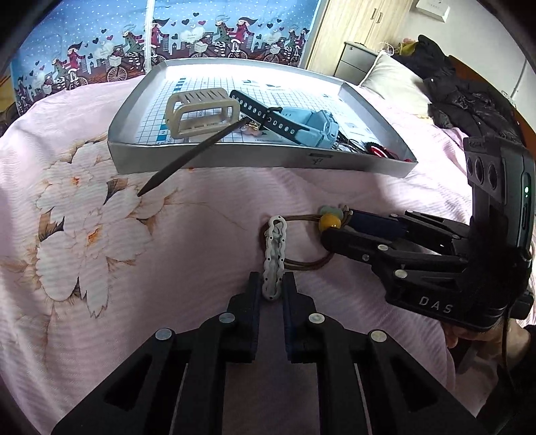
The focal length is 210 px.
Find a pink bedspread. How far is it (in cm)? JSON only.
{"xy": [131, 266], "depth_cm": 10.0}
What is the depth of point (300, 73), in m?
0.30
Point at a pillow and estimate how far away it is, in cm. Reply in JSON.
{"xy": [389, 79], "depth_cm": 57.5}
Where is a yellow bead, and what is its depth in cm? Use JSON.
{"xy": [328, 221], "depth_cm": 14.9}
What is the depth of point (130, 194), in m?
0.13
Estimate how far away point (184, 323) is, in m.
0.09
